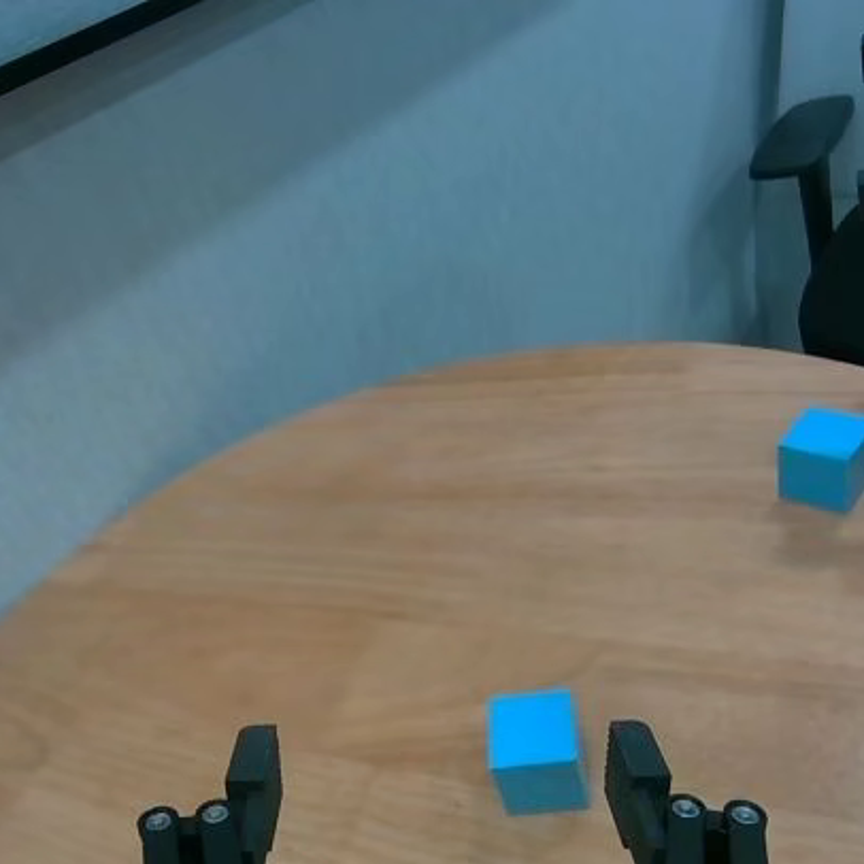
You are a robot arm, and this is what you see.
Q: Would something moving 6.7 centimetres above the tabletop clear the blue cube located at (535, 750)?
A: Yes.
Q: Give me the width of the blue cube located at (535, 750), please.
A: 3.2 centimetres.
